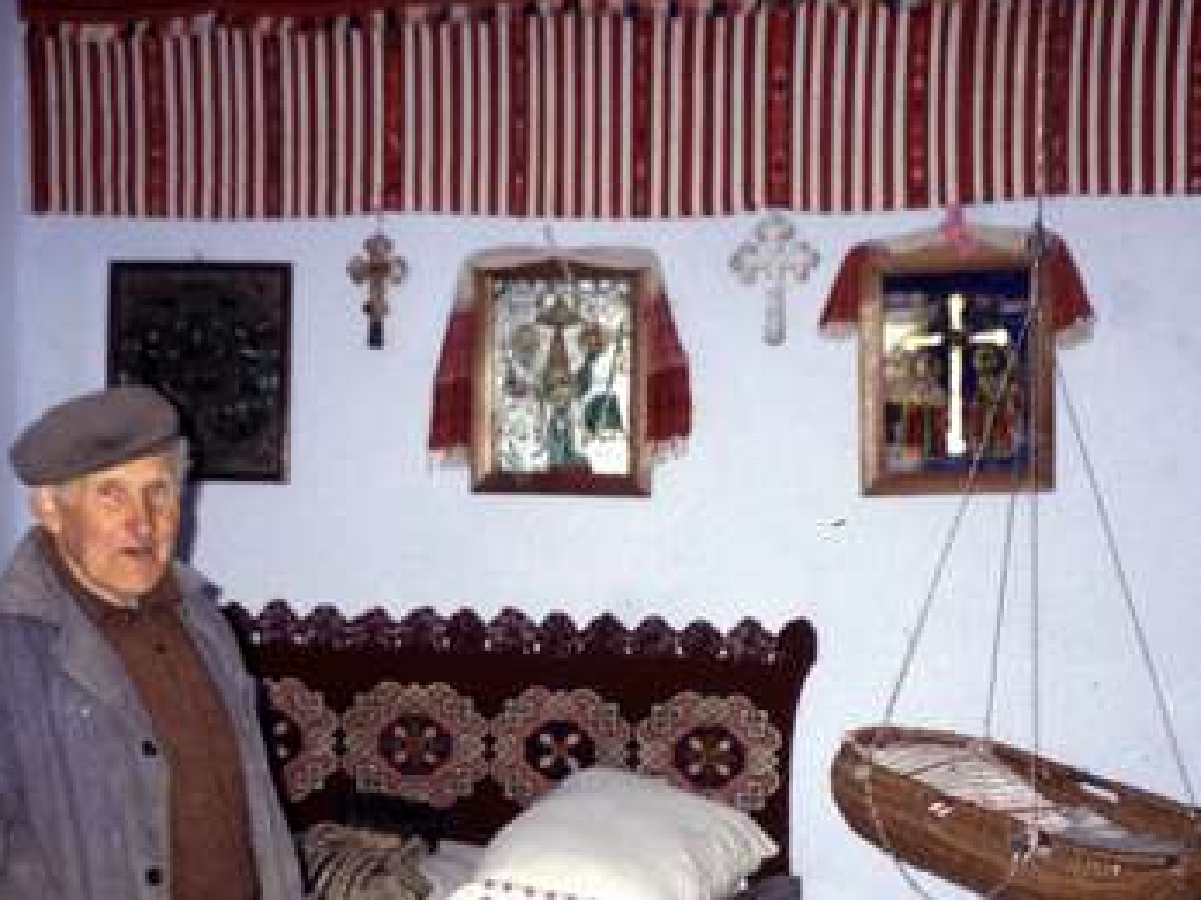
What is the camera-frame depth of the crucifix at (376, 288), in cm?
432.0
